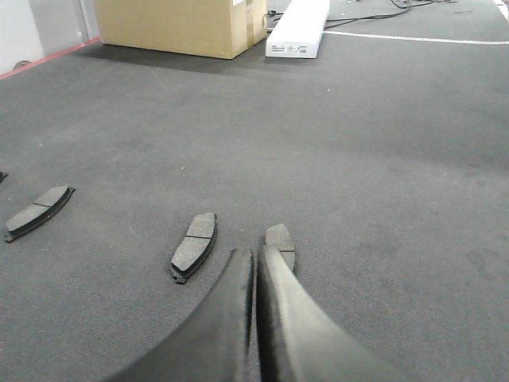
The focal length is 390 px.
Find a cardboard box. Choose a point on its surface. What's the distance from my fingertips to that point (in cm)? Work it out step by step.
Where the fingertips would meet: at (254, 276), depth ≈ 12.0 cm
Cardboard box: at (212, 28), depth ≈ 105.2 cm
Ahead = object depth − fingertip depth = 105.2 − 12.0 = 93.2 cm
Right of the fingertips ≈ -11.0 cm
Down from the fingertips ≈ -43.1 cm
Distance = √(ahead² + right² + down²) = √(93.2² + (-11.0)² + (-43.1)²) = 103.3 cm
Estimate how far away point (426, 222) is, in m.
0.504
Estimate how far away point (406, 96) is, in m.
0.844
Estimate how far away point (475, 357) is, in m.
0.351
